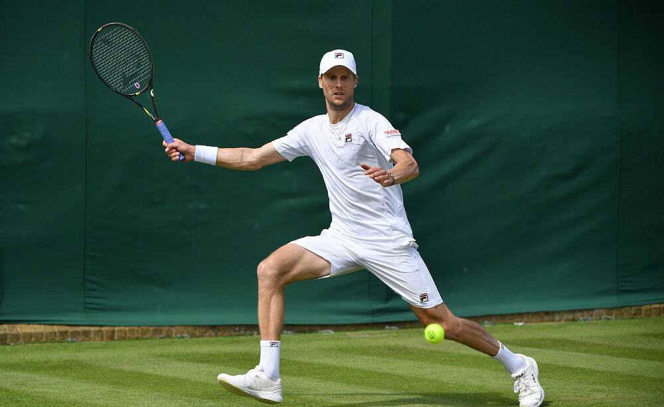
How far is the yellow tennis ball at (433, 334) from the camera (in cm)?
1015.6
